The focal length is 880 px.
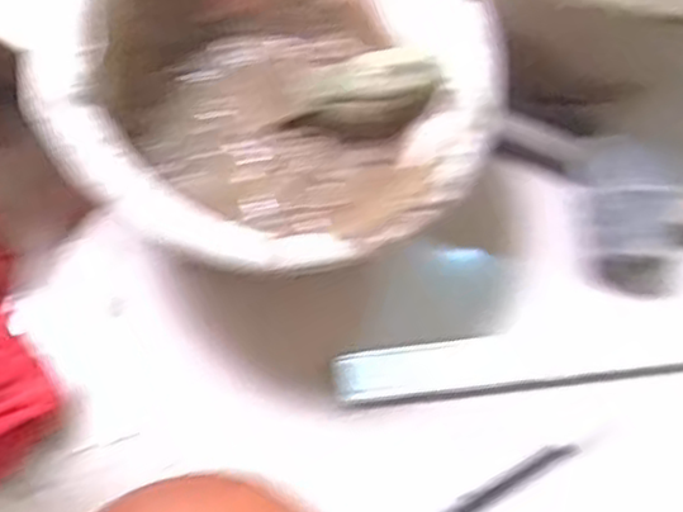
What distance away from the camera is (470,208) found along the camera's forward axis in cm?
64.9

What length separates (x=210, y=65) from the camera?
62.3cm

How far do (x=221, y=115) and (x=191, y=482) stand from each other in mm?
267

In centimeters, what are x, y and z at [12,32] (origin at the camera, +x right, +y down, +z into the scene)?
(-34.6, -23.3, 87.0)

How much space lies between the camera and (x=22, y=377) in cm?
53.0

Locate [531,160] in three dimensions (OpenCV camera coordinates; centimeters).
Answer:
(13.2, -7.0, 64.7)

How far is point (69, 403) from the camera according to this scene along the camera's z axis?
1.857 ft

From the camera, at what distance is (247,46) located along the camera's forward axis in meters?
0.610

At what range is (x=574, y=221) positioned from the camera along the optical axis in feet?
2.056

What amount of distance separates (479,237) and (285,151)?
15.5 centimetres

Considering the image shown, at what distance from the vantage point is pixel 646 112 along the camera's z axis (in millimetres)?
701

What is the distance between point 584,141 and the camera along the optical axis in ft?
2.090

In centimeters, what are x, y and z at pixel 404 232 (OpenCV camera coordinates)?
(3.0, -1.3, 45.3)

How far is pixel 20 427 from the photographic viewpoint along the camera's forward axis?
52.8 cm

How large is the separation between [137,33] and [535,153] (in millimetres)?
292

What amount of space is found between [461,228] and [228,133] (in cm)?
18.2

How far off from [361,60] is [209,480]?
10.17 inches
